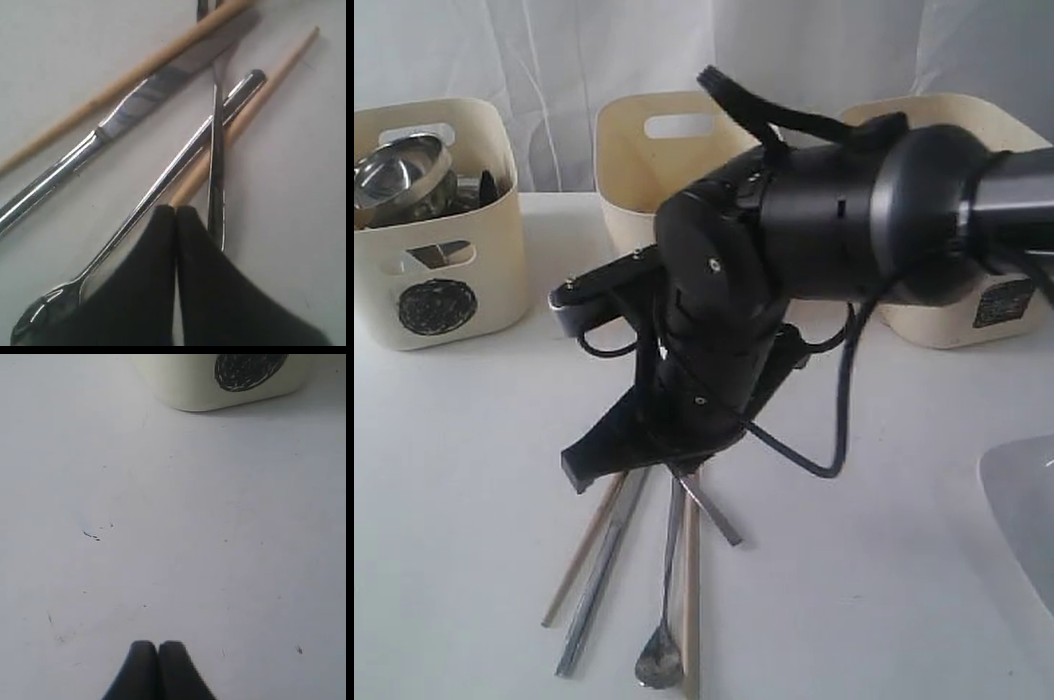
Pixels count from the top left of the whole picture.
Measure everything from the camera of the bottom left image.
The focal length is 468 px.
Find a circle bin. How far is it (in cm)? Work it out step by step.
Position in the image: (191, 381)
Endpoints: (144, 377), (305, 377)
Size in the image = 305 - 144 = 161 px
True size ≈ 14.3 cm
Depth = focal length × true size / size in the image = 468 × 14.3 / 161 = 41.6 cm
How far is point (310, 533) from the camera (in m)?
0.311
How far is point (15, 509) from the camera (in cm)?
32.8
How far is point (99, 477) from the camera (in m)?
0.355
